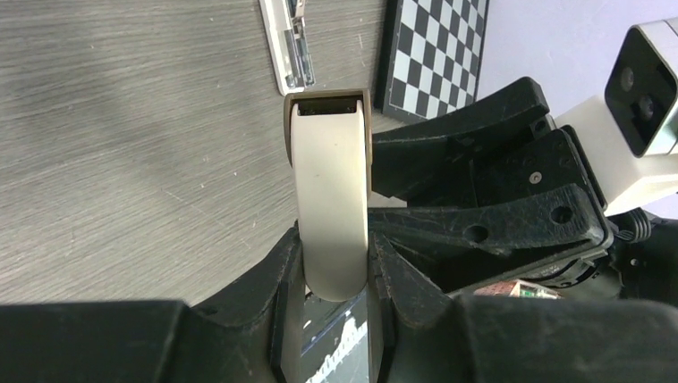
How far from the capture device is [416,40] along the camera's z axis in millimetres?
528

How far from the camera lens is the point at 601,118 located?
0.575 ft

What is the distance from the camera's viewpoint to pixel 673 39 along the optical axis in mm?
139

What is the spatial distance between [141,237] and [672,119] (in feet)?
1.045

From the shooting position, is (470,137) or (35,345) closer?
(35,345)

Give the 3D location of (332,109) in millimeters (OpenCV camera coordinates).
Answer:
(-2, -26, 124)

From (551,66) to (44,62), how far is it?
29.91 inches

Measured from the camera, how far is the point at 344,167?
116 millimetres

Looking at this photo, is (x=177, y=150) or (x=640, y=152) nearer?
(x=640, y=152)

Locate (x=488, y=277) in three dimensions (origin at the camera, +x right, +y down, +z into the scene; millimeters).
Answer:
(67, 38, 172)

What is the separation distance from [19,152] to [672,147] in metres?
0.330

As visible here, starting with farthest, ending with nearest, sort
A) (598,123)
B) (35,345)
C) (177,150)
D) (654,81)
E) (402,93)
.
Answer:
1. (402,93)
2. (177,150)
3. (598,123)
4. (654,81)
5. (35,345)

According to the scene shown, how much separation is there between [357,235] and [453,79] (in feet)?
1.922

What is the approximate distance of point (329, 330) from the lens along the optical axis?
498mm

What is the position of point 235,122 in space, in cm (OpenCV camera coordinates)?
(-9.2, -6.2, 34.4)

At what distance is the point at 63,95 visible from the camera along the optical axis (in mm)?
241

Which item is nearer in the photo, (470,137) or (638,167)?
(638,167)

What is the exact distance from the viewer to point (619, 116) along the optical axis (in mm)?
166

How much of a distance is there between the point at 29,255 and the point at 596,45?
2.664 ft

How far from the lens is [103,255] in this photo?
274 mm

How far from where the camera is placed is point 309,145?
4.52 inches

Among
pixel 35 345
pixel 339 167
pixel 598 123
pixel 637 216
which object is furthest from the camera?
pixel 637 216

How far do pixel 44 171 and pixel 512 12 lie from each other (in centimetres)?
76.7
